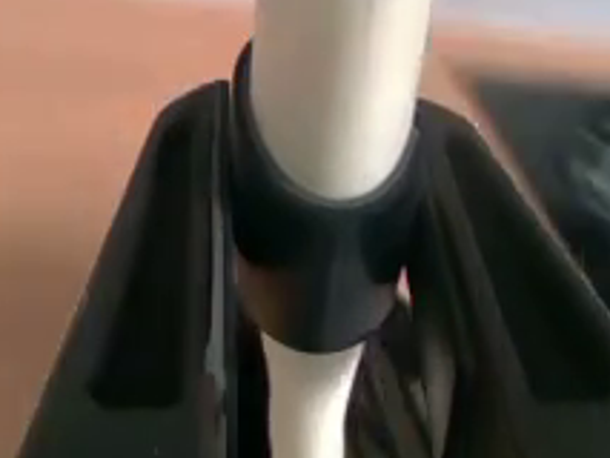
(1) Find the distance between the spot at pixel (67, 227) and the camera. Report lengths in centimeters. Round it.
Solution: 62 cm.
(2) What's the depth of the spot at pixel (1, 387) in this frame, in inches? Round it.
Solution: 21 in.
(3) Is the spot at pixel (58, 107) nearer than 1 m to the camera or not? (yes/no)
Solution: Yes.
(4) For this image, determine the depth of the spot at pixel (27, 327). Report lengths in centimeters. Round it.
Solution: 56 cm.
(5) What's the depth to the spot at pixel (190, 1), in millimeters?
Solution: 865 mm.
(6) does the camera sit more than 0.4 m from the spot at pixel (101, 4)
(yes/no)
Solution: Yes.
